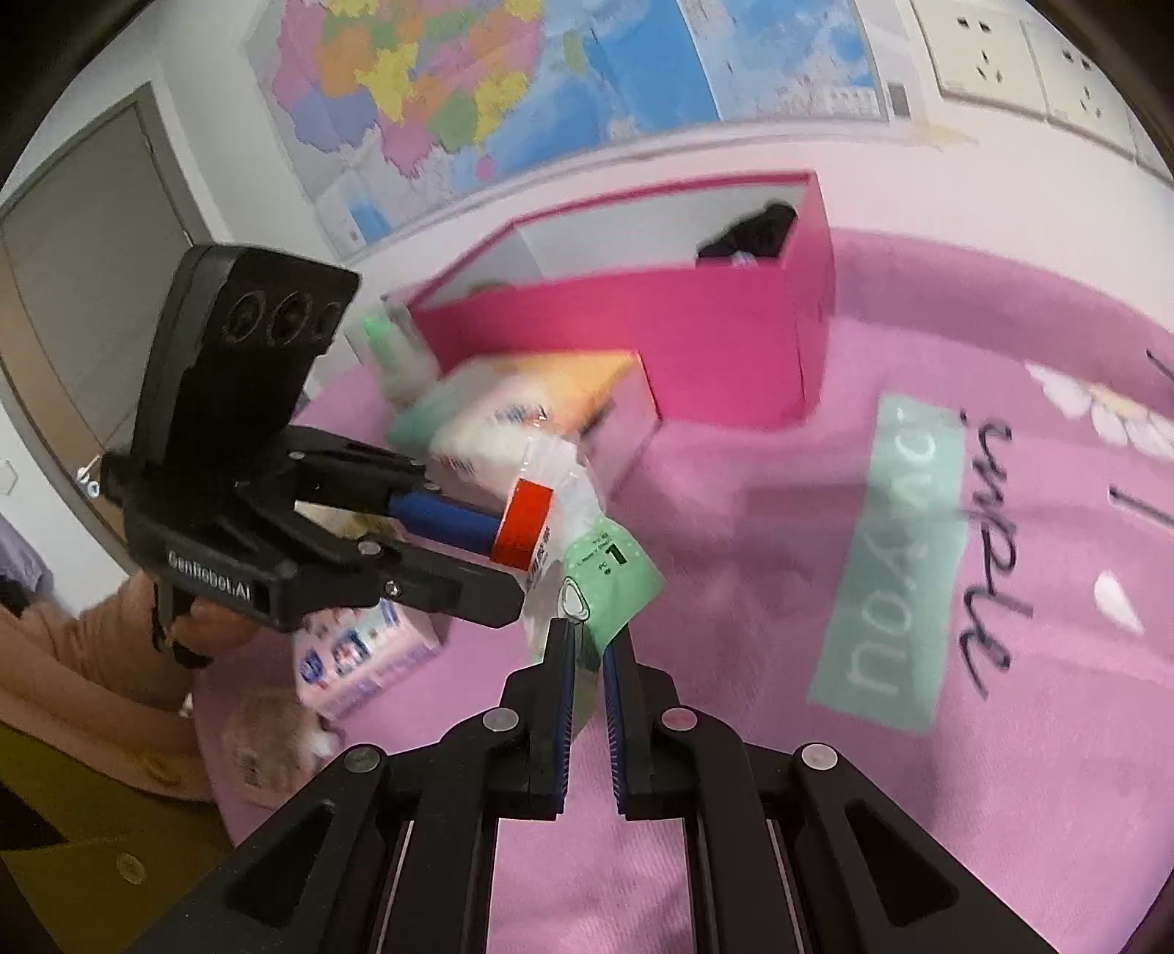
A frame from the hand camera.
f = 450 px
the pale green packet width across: 25 millimeters.
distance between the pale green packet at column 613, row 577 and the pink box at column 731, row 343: 136 millimeters.
